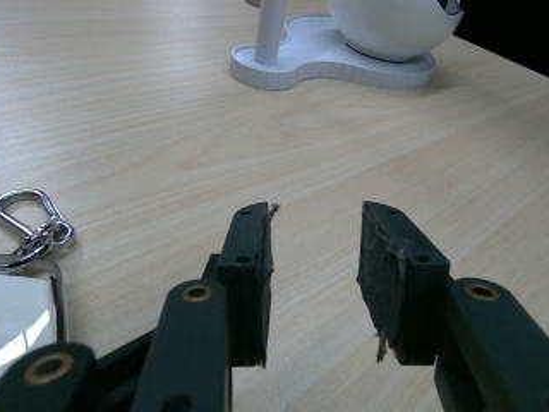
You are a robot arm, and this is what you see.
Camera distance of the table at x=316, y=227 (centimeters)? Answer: I'd say 19.8cm.
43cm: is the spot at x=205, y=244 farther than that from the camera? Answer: no
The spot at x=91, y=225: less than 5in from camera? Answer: no
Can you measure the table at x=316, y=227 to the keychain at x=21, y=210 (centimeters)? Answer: They're about 14.1cm apart.
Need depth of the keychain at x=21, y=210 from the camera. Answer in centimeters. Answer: That's 17.4cm.
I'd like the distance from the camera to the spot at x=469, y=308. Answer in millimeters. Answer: Approximately 63mm.
